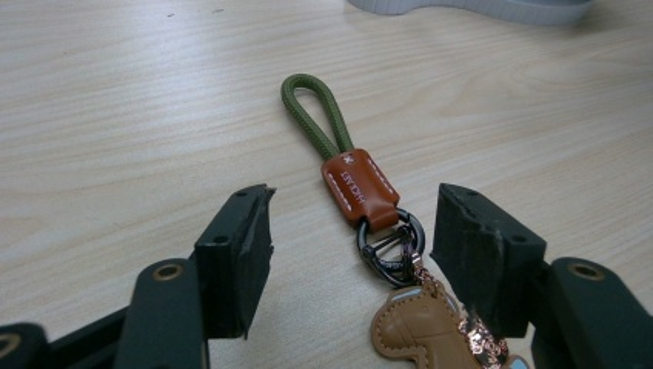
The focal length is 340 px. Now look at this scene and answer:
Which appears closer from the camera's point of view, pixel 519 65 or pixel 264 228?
pixel 264 228

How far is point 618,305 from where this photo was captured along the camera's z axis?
5.6cm

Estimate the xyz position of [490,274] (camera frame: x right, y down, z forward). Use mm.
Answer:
(36, 20, 72)

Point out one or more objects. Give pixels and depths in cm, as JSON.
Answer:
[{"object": "keychain", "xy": [362, 191], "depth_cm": 14.2}]

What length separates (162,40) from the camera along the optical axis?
0.701 ft

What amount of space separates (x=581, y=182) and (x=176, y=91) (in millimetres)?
225

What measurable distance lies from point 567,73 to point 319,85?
0.624ft

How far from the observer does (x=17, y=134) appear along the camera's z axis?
0.156m

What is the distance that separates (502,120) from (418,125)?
0.056m

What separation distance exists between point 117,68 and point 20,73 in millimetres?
48

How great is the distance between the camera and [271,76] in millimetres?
203

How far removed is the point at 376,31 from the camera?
0.249 metres

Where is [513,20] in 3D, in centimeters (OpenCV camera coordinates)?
(15.9, -14.0, 28.3)

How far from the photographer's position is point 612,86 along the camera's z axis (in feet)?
0.780

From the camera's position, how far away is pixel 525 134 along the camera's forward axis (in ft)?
0.641

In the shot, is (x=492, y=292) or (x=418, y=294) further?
(x=418, y=294)

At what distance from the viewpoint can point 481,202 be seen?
8.7 centimetres

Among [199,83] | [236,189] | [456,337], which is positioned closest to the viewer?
[456,337]
